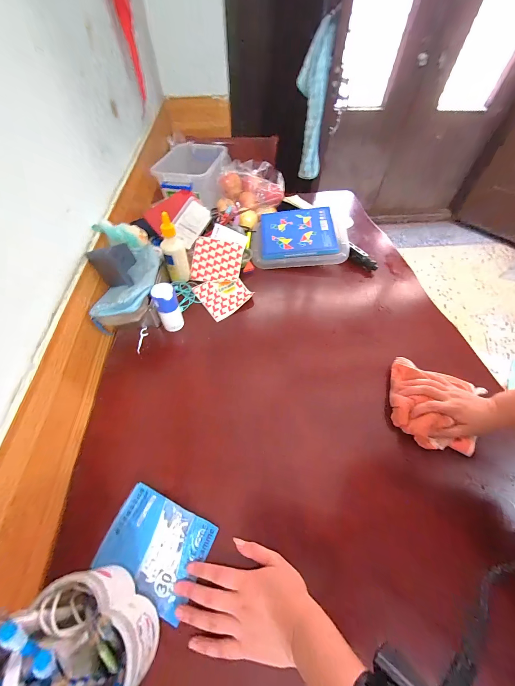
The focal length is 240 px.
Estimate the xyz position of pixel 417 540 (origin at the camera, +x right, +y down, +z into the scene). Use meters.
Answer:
(0.246, 0.304, 0.372)

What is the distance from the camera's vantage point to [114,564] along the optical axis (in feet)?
1.09

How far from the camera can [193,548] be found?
34.8 cm

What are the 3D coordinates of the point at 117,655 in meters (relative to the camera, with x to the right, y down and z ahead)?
(-0.142, 0.316, 0.245)

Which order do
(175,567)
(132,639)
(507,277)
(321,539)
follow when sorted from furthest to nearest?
(507,277)
(321,539)
(175,567)
(132,639)

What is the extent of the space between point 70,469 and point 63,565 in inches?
5.17

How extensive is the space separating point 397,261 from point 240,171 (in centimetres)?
58.3

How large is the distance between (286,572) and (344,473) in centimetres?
20.6

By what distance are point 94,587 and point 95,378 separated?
34.1 centimetres

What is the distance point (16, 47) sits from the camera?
537 mm

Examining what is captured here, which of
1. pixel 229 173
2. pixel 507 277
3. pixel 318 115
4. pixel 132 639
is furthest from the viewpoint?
pixel 507 277

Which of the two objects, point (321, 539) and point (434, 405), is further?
point (434, 405)

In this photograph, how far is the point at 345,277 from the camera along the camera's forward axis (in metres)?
0.73

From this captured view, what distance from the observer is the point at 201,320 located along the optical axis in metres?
0.61

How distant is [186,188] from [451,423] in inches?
35.02

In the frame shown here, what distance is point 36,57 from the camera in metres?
0.56

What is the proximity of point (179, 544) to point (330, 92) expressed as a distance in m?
1.44

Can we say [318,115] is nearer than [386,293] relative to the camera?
No

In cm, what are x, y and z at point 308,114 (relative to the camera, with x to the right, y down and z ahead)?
(22.3, -100.5, 106.3)

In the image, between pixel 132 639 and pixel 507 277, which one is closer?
pixel 132 639

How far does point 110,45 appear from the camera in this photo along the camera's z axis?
0.76 meters

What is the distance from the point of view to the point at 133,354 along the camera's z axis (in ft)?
1.82

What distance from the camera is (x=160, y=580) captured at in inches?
12.90
